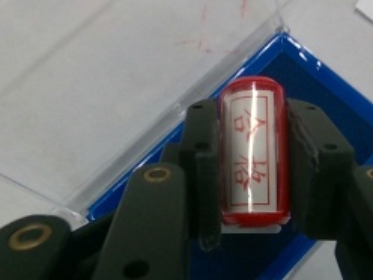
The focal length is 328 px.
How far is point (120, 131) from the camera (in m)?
0.173
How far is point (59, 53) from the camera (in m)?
0.186
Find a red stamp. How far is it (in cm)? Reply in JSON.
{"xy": [253, 157], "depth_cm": 10.3}
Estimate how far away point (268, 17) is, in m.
0.187
